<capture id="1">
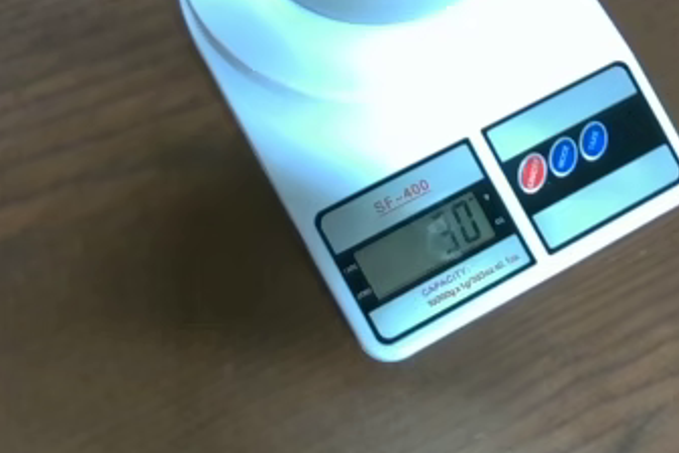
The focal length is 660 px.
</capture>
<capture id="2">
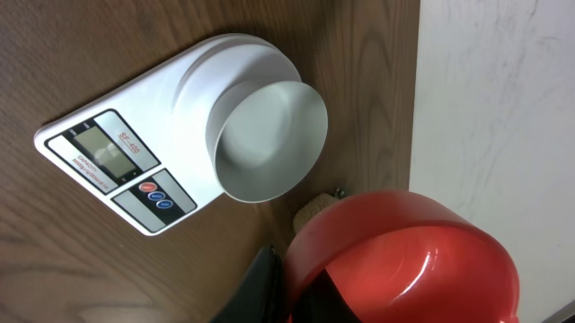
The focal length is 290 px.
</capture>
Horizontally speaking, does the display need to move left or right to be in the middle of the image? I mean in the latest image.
right
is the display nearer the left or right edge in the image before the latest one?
right
